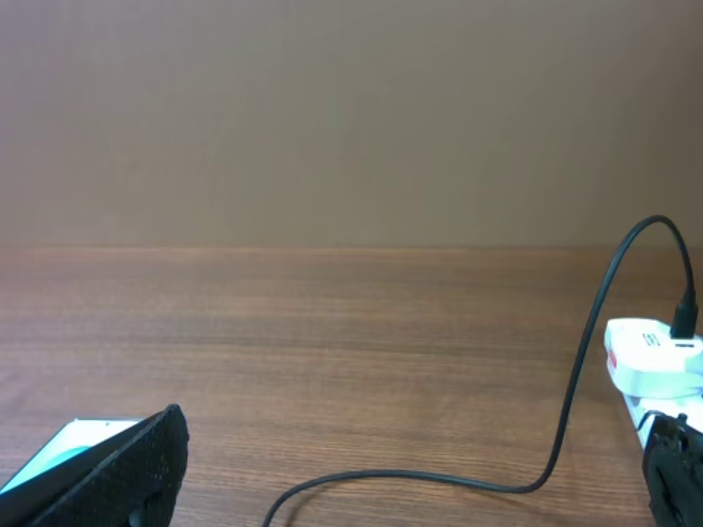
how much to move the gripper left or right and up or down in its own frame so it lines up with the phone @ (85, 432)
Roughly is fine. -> 10 inches left and 7 inches down
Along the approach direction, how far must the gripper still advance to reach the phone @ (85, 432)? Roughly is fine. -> 7 inches
